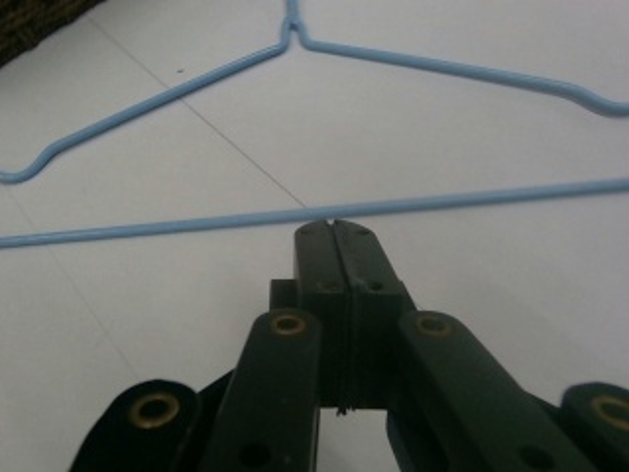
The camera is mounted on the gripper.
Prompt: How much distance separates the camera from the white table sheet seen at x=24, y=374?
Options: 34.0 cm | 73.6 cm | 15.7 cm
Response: 15.7 cm

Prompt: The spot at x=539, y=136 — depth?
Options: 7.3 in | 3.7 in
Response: 7.3 in

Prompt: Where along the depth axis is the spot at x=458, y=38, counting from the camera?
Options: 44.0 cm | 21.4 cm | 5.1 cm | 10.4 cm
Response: 21.4 cm

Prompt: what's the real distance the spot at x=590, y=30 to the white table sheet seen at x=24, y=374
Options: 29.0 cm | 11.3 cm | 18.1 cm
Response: 29.0 cm

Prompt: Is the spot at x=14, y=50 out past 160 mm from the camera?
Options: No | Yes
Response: Yes

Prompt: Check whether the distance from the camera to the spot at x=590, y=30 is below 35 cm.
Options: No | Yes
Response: Yes

